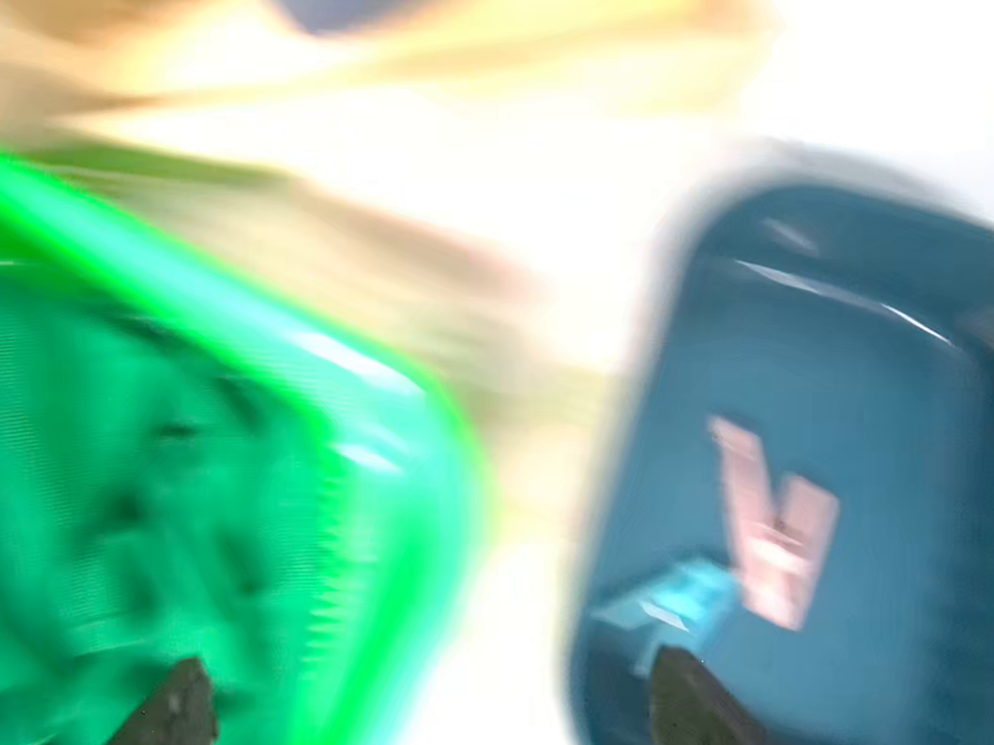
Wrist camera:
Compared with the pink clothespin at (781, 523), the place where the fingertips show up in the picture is lower.
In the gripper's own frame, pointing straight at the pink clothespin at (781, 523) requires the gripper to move down.
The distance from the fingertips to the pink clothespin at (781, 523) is 256 mm.
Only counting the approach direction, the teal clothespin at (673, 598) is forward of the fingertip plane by 141 mm.
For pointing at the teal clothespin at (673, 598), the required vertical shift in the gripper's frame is down.
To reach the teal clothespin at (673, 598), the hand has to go right.
